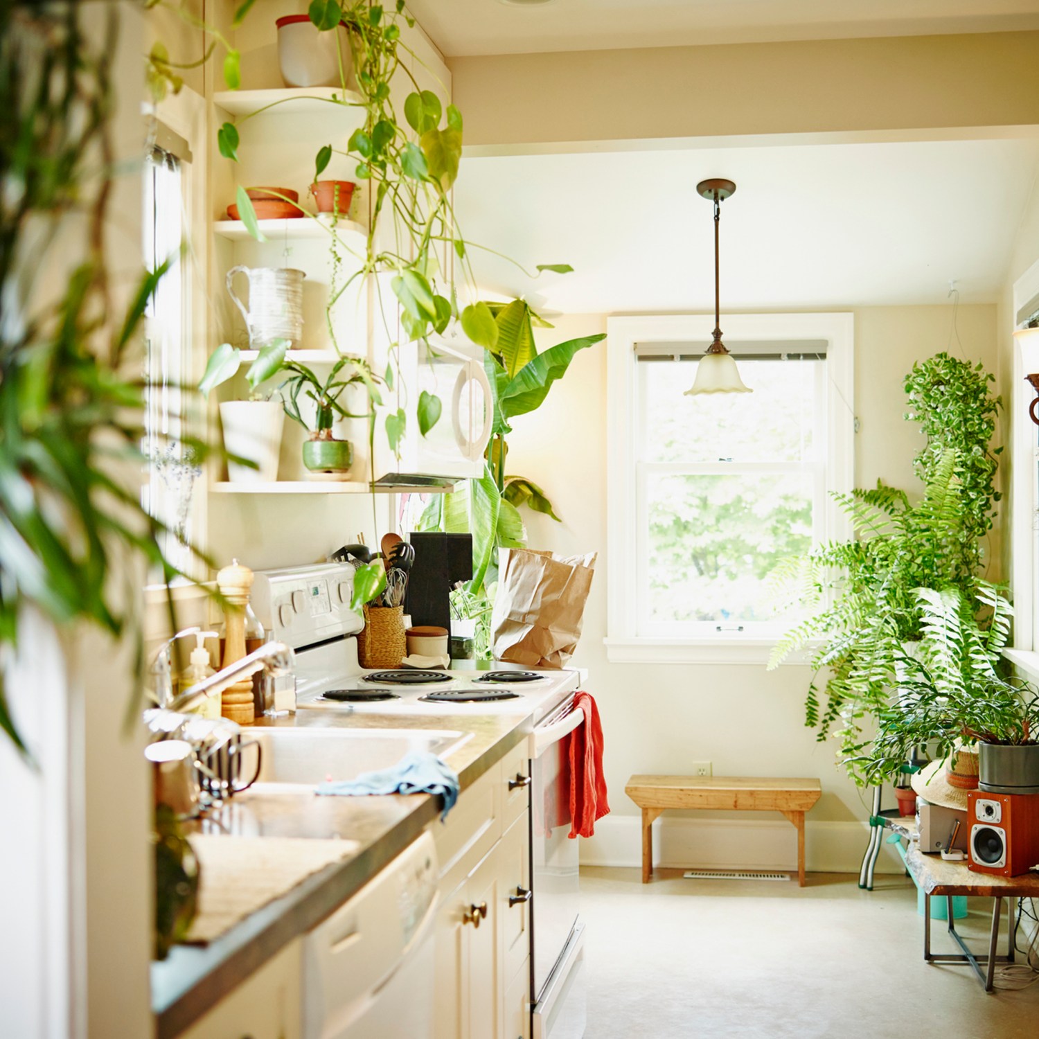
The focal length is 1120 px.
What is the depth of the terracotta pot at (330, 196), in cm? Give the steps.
Opposite edges: (310, 188), (355, 188)
Physical span ~ 9.3 cm
Apparent span = 355 - 310 = 45 px
Distance = focal length * physical span / apparent span = 1120 * 9.3 / 45 = 231.5 cm
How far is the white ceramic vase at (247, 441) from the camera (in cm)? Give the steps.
Opposite edges: (252, 400), (252, 481)
Physical span ~ 16.7 cm
Apparent span = 481 - 400 = 81 px
Distance = focal length * physical span / apparent span = 1120 * 16.7 / 81 = 230.9 cm
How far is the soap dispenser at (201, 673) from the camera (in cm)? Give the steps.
Opposite edges: (198, 630), (203, 716)
Physical span ~ 16.0 cm
Apparent span = sqrt((203 - 198)**2 + (716 - 630)**2) = 86 px
Distance = focal length * physical span / apparent span = 1120 * 16.0 / 86 = 208.4 cm
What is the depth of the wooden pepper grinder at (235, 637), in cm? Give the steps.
Opposite edges: (236, 560), (235, 721)
Physical span ~ 31.9 cm
Apparent span = sqrt((236 - 235)**2 + (721 - 560)**2) = 161 px
Distance = focal length * physical span / apparent span = 1120 * 31.9 / 161 = 221.9 cm
